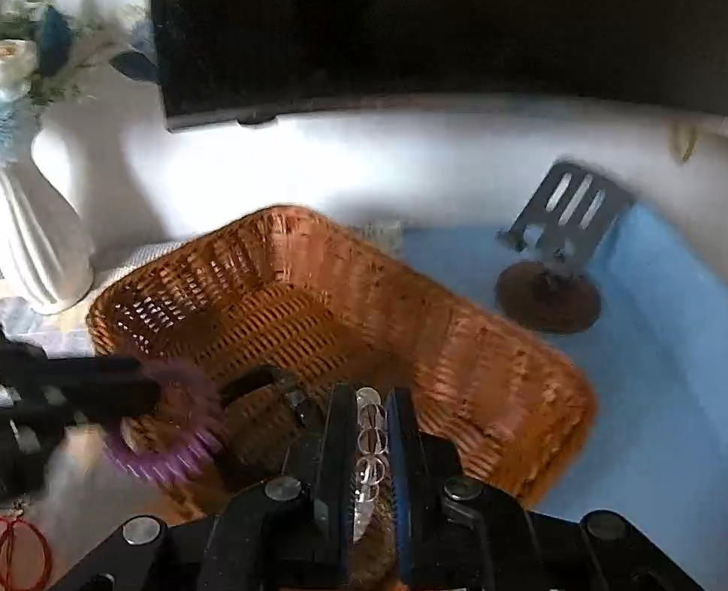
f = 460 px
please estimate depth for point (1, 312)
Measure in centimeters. 37.6 cm.
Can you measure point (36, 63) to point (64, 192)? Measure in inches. That's roughly 7.1 in.
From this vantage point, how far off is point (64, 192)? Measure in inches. 15.8 in.
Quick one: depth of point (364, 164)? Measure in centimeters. 41.6 cm.
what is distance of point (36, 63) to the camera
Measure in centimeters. Approximately 24.9 cm.
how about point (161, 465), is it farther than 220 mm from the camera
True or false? false
